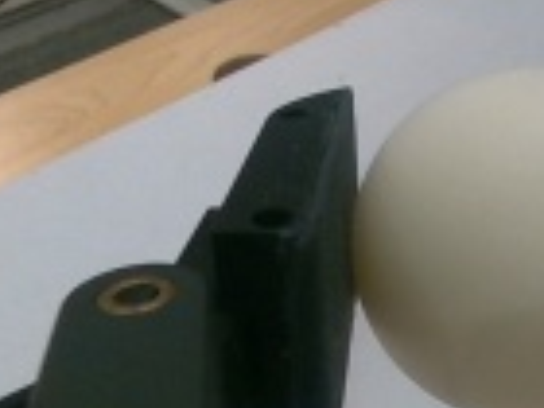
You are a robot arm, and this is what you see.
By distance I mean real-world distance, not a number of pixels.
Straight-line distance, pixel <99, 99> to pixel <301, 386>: 45 centimeters.
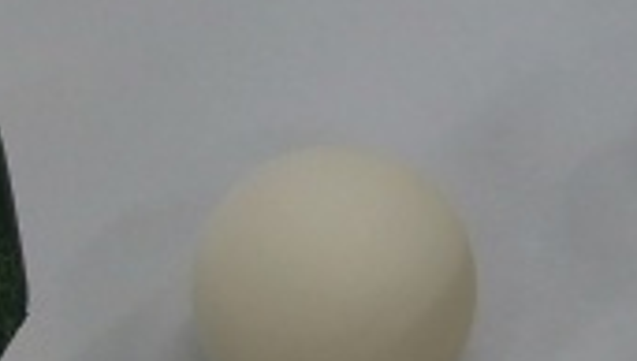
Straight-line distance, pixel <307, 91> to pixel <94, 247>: 5 centimeters.
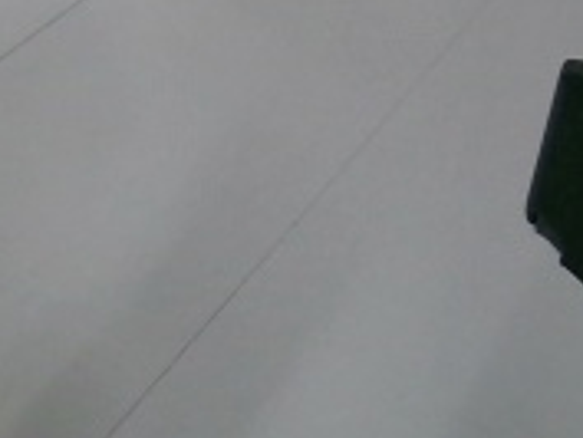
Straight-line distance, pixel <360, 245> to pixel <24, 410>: 9 centimeters.
